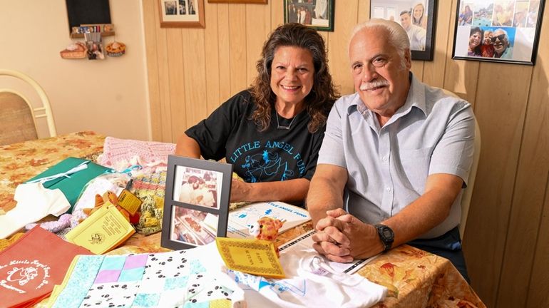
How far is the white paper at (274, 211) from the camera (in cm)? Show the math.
Edges: (228, 221), (309, 215)
Actual size ≈ 23.6 cm
Apparent size = √((309 - 228)² + (221 - 215)²) = 81 px
Focal length ≈ 470 px
Depth = focal length · actual size / apparent size = 470 · 23.6 / 81 = 136.9 cm
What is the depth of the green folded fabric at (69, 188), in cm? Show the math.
Edges: (66, 212), (111, 168)
Actual size ≈ 20.9 cm
Apparent size = √((111 - 66)² + (212 - 168)²) = 63 px
Depth = focal length · actual size / apparent size = 470 · 20.9 / 63 = 155.9 cm
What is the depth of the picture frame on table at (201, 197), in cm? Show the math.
Edges: (181, 156), (181, 250)
Actual size ≈ 22.3 cm
Apparent size = 250 - 156 = 94 px
Depth = focal length · actual size / apparent size = 470 · 22.3 / 94 = 111.5 cm
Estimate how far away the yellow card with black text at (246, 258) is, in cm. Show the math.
Edges: (215, 238), (285, 276)
Actual size ≈ 17.0 cm
Apparent size = √((285 - 215)² + (276 - 238)²) = 80 px
Depth = focal length · actual size / apparent size = 470 · 17.0 / 80 = 99.9 cm
